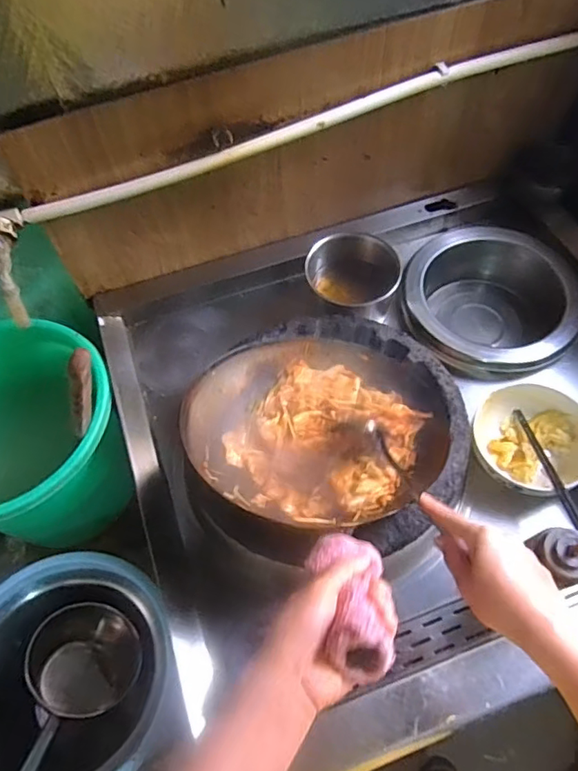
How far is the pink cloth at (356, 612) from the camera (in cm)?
46.6
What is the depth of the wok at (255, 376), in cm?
76.5
